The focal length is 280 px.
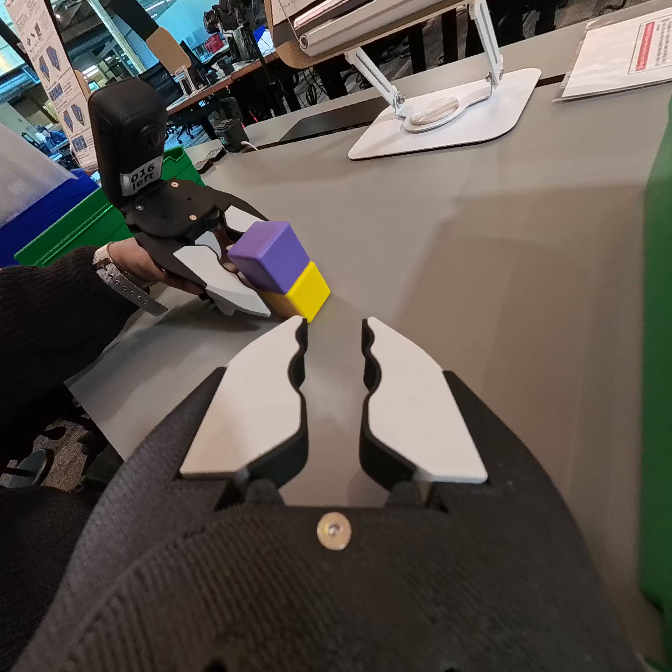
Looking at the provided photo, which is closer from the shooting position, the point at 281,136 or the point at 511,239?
the point at 511,239

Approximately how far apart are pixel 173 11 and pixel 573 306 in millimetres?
7135

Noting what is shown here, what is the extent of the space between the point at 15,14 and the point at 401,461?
65.12 inches

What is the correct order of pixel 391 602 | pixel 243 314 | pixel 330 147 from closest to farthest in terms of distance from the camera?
1. pixel 391 602
2. pixel 243 314
3. pixel 330 147

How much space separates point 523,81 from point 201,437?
526 mm

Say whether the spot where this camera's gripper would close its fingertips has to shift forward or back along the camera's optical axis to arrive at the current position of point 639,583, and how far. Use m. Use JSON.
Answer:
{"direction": "back", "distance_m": 0.035}

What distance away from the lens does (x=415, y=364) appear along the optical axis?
0.098 m

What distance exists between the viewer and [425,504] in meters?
0.067

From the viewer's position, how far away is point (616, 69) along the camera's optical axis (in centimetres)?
30.3

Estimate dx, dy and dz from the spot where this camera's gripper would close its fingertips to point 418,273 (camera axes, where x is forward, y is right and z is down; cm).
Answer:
(10.4, 7.3, -4.8)

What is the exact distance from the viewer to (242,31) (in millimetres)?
1668

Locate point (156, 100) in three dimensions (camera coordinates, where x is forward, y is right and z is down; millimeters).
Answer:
(189, -120, -158)

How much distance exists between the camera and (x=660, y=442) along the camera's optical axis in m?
0.123

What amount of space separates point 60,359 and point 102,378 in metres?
0.045

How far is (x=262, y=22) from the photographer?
1.850 m

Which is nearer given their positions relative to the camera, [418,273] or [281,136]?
[418,273]

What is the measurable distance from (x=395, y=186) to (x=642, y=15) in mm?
365

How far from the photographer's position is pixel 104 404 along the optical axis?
1.037ft

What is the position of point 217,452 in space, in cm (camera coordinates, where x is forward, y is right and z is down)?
(6.8, -2.8, 2.8)

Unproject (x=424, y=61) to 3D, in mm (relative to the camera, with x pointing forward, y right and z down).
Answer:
(1626, 508, -1584)

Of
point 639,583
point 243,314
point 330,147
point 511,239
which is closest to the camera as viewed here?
point 639,583

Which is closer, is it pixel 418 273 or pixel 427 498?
pixel 427 498

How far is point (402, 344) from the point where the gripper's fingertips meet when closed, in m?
0.047

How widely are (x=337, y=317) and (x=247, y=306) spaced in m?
0.079

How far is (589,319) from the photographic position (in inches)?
6.81

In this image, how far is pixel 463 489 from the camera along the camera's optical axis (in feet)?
0.202

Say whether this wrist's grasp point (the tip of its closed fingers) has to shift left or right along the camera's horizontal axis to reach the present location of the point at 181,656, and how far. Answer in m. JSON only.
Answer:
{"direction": "left", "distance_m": 0.020}
